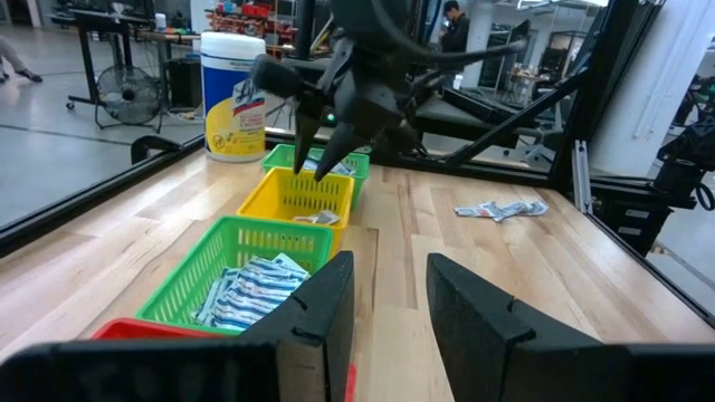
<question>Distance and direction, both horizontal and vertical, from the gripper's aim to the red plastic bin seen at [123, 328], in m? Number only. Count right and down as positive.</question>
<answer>-0.160, 0.096</answer>
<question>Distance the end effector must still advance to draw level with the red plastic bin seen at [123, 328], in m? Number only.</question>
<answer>0.089</answer>
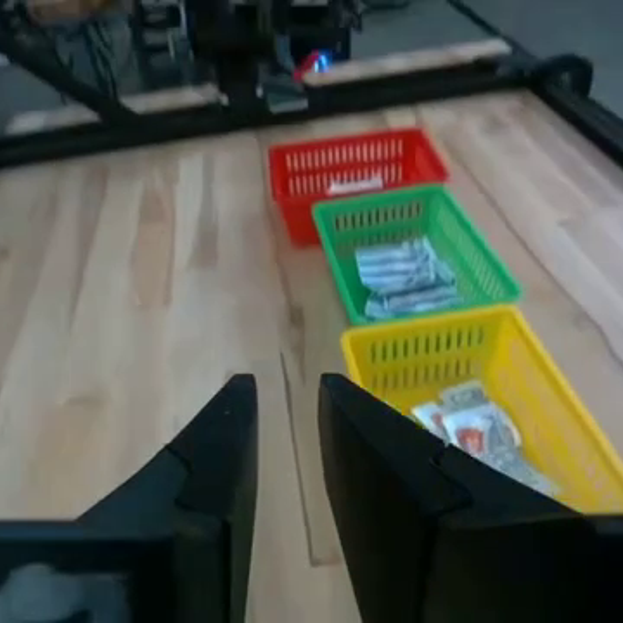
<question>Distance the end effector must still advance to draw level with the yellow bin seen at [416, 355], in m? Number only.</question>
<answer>0.240</answer>
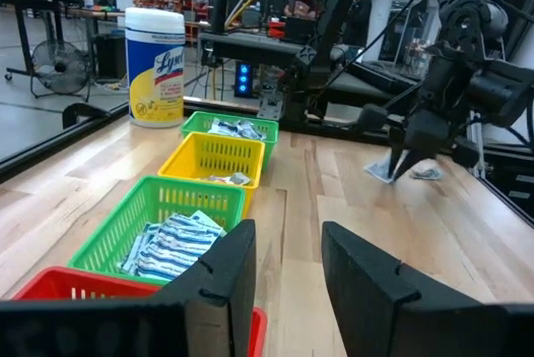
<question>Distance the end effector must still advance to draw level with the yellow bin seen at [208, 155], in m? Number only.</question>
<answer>0.400</answer>
